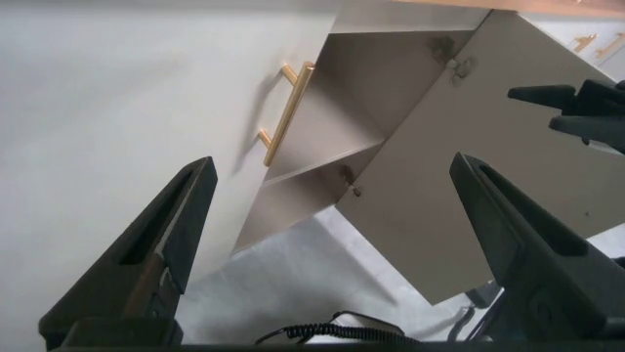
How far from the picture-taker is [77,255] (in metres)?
0.382

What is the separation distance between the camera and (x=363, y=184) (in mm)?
916

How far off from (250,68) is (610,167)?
580 mm

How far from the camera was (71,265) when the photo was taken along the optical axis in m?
0.389

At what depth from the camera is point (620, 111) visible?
1.129ft

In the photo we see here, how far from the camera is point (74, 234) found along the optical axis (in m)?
0.345

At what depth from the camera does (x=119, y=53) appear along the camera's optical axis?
0.215 m

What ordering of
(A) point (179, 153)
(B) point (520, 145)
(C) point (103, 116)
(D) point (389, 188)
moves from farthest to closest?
(D) point (389, 188) > (B) point (520, 145) > (A) point (179, 153) > (C) point (103, 116)

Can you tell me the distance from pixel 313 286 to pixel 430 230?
371 mm

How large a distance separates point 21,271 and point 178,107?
0.261 meters

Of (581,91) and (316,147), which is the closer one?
(581,91)

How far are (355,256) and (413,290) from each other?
0.235 m

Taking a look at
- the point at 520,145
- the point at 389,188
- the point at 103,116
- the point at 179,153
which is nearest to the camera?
the point at 103,116

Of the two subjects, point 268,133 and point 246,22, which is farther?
point 268,133

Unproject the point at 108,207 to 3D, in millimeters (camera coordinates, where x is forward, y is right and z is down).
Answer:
(345, -220, 30)

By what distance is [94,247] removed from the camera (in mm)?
391

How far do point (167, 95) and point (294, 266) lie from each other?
761mm

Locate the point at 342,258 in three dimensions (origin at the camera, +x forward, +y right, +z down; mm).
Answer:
(1038, 100, 253)

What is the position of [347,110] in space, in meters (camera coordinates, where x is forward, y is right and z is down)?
(0.781, 0.087, -0.170)

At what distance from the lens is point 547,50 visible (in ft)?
1.656

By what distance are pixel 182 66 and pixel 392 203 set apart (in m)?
0.720

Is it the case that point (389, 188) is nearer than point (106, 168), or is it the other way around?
point (106, 168)

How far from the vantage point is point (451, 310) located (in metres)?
1.113
